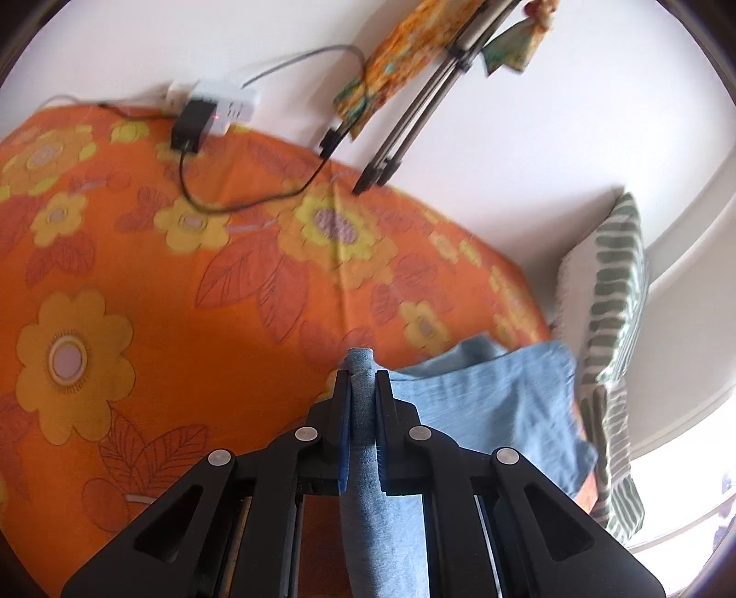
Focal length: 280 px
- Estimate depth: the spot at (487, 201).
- About 51.0 cm
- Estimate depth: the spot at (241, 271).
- About 20.8 cm
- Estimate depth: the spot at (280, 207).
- About 27.5 cm
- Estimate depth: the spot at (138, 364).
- About 12.8 cm
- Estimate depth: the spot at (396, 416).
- About 8.6 cm
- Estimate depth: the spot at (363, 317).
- About 25.2 cm
